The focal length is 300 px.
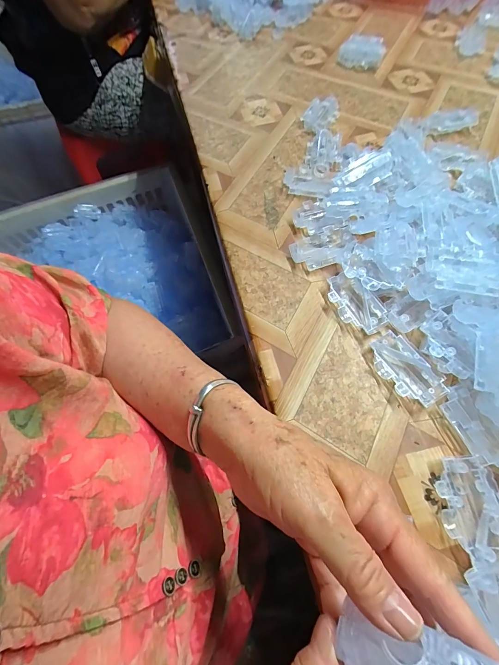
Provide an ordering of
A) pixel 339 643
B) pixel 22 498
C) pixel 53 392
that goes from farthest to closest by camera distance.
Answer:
pixel 53 392, pixel 22 498, pixel 339 643

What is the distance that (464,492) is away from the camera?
0.229 m

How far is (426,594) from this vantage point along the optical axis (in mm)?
145

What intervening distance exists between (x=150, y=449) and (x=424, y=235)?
1.030ft

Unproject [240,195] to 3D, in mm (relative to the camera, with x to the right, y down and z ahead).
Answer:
(-12, -172, 382)

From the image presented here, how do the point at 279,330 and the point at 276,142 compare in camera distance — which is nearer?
the point at 279,330

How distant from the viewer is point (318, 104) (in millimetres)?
415

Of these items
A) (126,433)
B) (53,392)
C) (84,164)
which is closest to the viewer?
(53,392)

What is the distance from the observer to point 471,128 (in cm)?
39.2

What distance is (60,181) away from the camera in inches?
55.13

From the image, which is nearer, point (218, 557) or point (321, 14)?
point (218, 557)

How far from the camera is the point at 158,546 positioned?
0.741ft

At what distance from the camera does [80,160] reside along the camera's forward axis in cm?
122.8

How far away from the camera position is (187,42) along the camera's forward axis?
20.15 inches

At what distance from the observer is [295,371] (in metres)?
0.281

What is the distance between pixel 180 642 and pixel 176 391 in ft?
0.583

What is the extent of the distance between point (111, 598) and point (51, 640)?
3.7cm

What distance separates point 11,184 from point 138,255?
1281 mm

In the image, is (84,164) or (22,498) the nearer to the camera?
(22,498)

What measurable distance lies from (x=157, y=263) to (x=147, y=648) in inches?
25.98

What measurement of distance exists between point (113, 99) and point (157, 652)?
98.9 cm

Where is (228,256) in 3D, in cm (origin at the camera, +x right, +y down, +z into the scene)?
(-2.3, -8.6, 34.5)

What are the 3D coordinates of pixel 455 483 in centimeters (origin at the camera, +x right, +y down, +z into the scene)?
(15.7, 11.6, 23.3)
